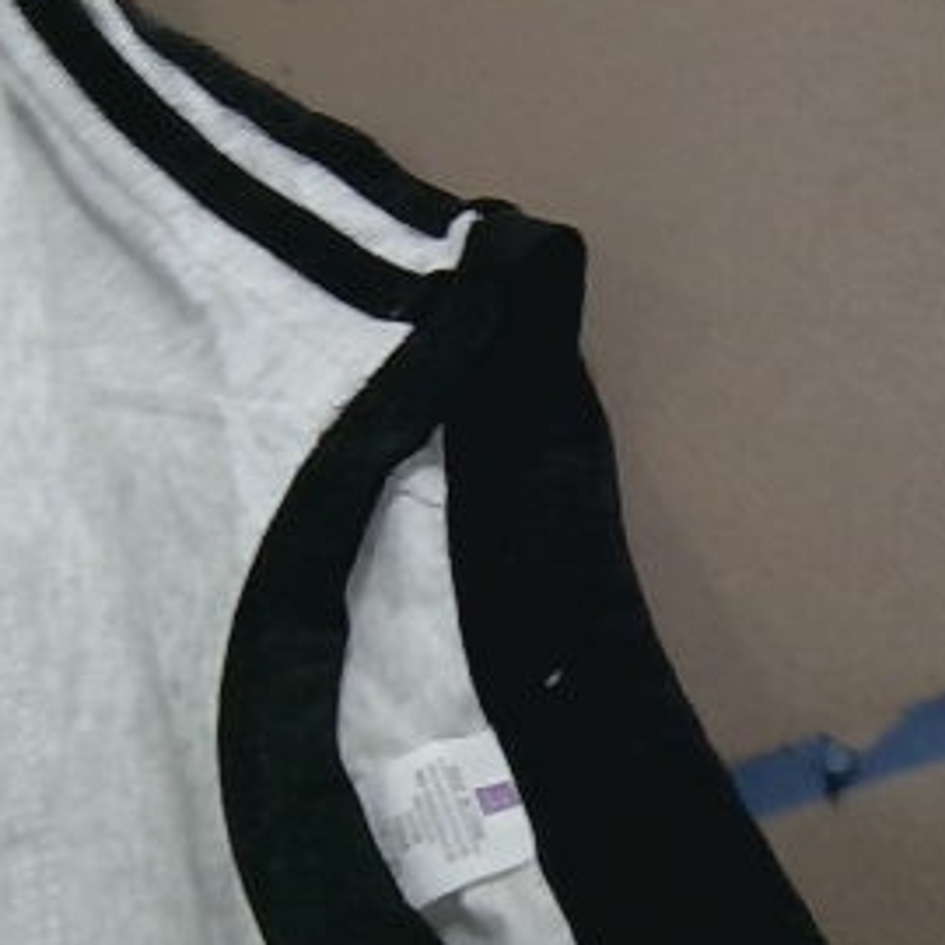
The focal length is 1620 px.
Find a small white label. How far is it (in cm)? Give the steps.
Location: (446, 813)
Endpoints: (381, 844), (513, 788)
Apparent size = √((513 − 381)² + (844 − 788)²) = 143 px
Real size ≈ 2.0 cm
Distance from the camera = focal length × real size / apparent size = 1620 × 2.0 / 143 = 22.7 cm
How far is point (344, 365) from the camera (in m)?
0.265
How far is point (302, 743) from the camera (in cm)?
23.6
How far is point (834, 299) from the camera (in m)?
0.274
